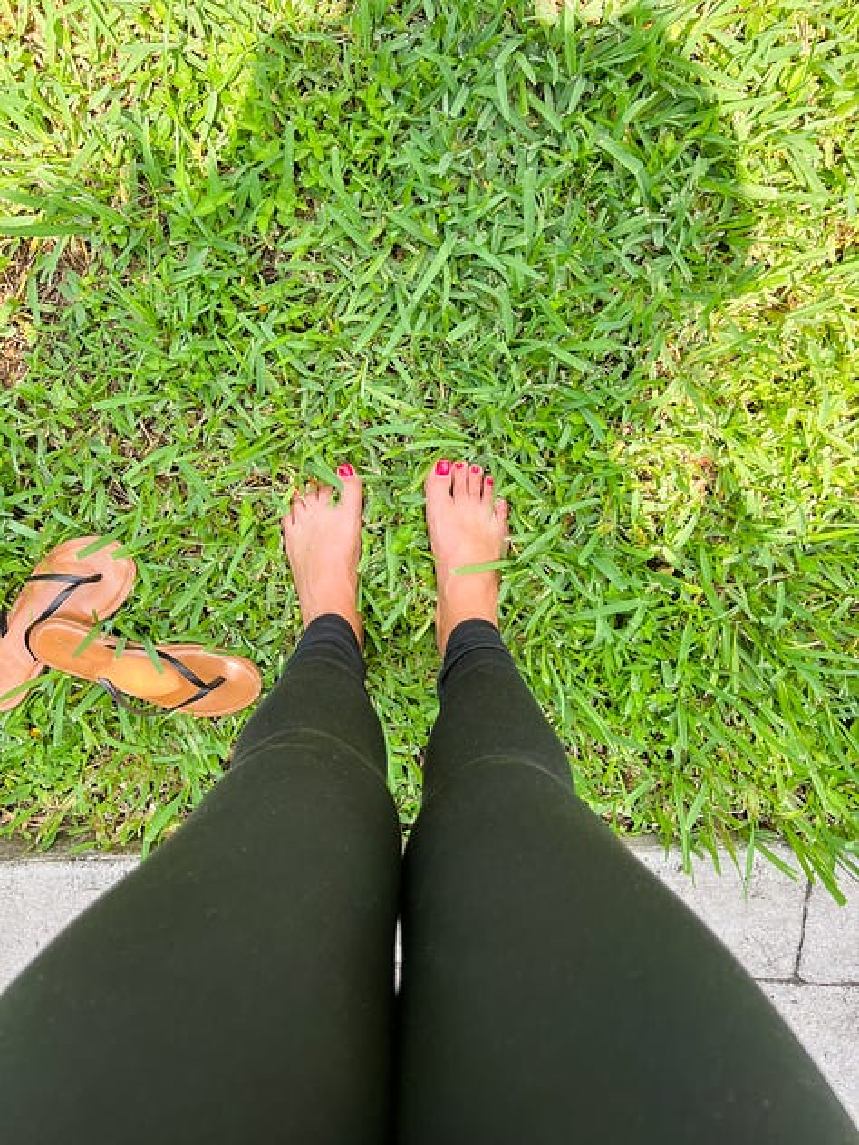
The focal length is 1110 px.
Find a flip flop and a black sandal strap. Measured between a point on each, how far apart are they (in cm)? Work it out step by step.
Flip flop: pixel (147, 678), depth ≈ 119.2 cm
Black sandal strap: pixel (178, 705), depth ≈ 118.9 cm
Difference in the image plane ≈ 4.4 cm
Depth difference = 119.2 − 118.9 = 0.3 cm
Total distance = √(difference in the image plane² + depth difference²) = √(4.4² + 0.3²) = 4.4 cm
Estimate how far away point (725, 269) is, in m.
1.15
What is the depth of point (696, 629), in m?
1.18
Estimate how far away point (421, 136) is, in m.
1.13
